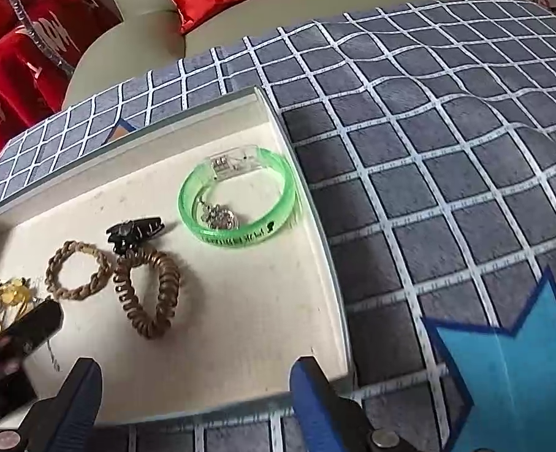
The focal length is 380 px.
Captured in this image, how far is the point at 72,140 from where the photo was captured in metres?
0.37

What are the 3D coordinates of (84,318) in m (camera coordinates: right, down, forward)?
(-0.123, 0.059, 0.214)

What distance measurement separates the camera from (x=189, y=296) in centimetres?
20.7

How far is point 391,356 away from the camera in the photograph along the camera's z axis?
16.7cm

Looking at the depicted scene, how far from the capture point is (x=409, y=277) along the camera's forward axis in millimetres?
189

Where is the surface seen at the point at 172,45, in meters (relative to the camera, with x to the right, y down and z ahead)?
(-0.190, -0.367, 0.673)

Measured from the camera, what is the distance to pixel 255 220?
21.5 centimetres

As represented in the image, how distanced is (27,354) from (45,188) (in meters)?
0.19

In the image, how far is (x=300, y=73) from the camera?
32.1 centimetres

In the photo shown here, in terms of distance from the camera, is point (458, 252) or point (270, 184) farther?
point (270, 184)

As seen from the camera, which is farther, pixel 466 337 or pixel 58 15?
pixel 58 15

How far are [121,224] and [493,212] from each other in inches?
9.15

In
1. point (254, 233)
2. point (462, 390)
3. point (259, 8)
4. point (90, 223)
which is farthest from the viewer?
point (259, 8)

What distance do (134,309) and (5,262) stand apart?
0.582 ft

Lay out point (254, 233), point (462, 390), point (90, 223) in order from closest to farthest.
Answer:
point (462, 390) < point (254, 233) < point (90, 223)

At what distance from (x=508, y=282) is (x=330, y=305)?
0.10m

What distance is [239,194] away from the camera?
0.25 m

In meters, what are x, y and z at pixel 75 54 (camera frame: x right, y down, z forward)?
(-0.560, -0.532, 0.918)

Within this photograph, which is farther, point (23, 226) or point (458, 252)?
point (23, 226)

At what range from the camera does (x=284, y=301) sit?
19.5 cm

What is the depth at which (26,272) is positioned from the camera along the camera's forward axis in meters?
0.26

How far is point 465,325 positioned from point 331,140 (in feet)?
0.49

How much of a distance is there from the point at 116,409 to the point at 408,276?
17.3 cm
